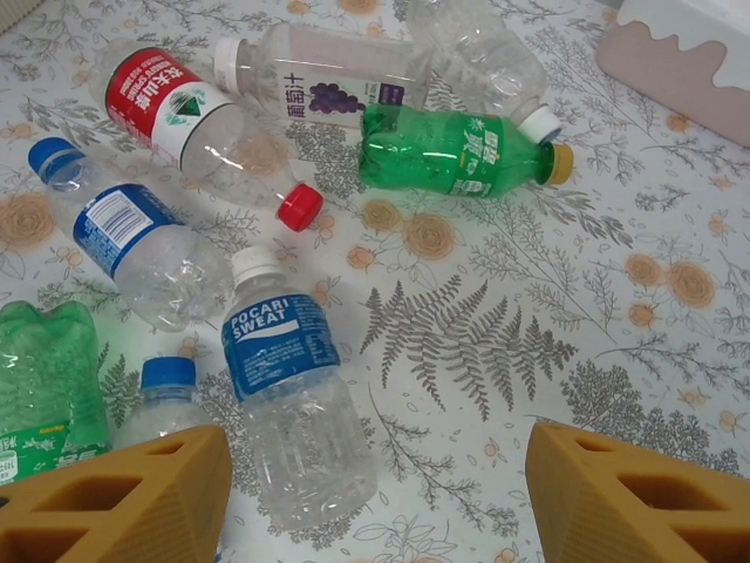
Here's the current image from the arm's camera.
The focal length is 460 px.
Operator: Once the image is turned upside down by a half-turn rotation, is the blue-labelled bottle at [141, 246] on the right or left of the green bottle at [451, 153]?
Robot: right
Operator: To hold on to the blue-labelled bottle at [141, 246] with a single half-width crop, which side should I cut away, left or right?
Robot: right
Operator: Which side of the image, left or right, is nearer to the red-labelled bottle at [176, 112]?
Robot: left
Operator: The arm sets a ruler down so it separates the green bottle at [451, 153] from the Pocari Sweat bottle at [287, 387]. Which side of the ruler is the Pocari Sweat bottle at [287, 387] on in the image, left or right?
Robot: left
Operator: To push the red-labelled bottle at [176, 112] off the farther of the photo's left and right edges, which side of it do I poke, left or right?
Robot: left
